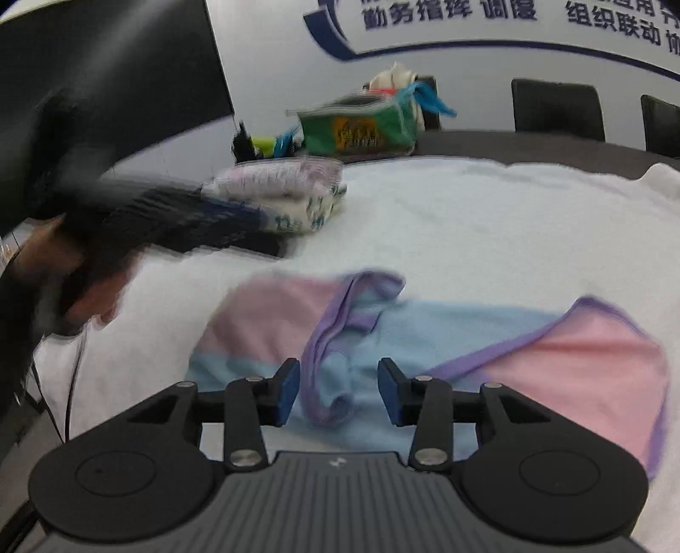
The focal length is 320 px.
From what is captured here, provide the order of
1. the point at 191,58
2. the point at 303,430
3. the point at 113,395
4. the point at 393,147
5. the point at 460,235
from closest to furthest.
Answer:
the point at 303,430
the point at 113,395
the point at 460,235
the point at 393,147
the point at 191,58

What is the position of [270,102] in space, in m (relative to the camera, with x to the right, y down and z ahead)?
(-0.651, -1.779, 2.608)

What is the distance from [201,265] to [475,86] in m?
2.429

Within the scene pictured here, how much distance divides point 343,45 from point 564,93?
1.864m

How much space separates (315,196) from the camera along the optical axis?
387 mm

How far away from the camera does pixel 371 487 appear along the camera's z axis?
0.156 ft

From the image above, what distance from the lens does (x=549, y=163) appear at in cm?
50.0

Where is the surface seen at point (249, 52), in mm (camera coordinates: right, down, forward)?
(-837, -2195, 2271)

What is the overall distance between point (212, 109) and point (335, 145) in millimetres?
2086

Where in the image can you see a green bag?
[361,128]

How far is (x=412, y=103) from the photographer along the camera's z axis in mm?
711

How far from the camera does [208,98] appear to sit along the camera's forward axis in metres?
2.087

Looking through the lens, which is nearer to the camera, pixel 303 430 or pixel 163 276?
pixel 303 430

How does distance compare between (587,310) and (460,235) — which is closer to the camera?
(587,310)

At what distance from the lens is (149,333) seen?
304 millimetres

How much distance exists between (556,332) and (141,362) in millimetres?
366

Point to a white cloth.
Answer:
[468, 221]

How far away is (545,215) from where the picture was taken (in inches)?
13.09

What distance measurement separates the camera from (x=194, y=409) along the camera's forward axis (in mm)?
78
